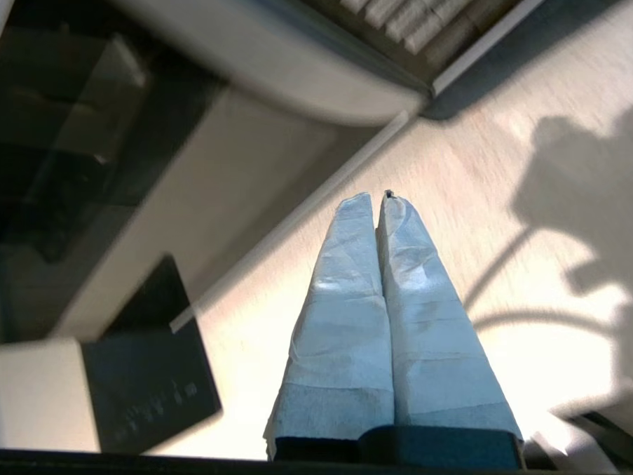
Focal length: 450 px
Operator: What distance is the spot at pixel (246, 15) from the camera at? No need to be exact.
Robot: 7 inches
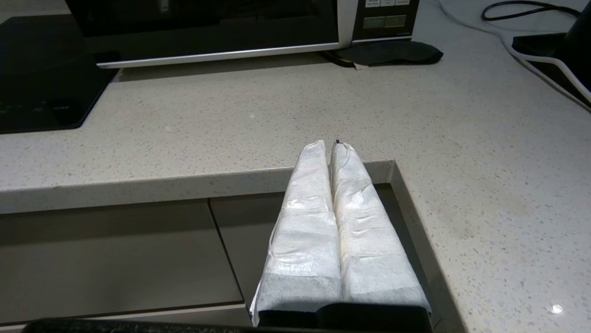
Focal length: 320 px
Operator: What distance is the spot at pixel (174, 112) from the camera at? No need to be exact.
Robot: 17 inches
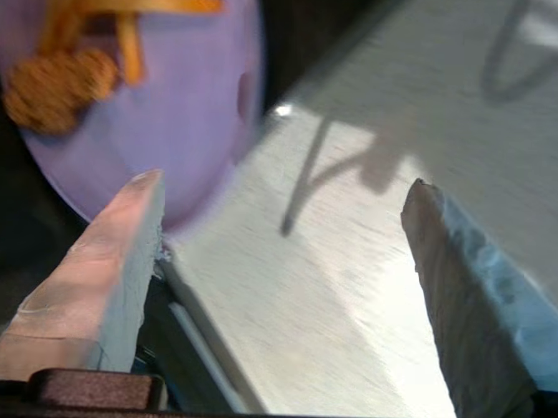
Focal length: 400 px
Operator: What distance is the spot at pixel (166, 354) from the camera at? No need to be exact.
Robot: 15 inches
